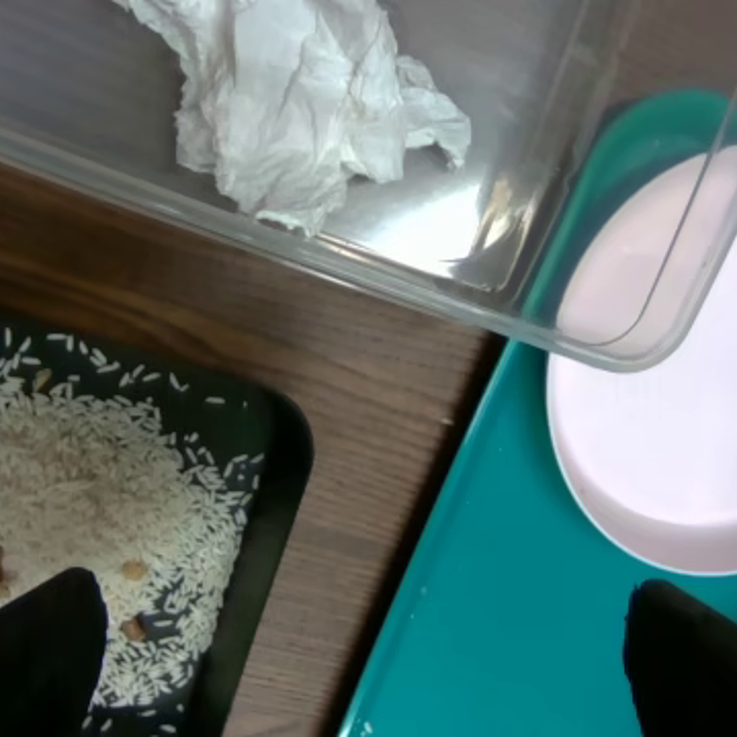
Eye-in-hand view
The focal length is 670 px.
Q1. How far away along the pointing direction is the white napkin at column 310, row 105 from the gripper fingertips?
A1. ~6.1 inches

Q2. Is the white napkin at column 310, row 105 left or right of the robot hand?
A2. Left

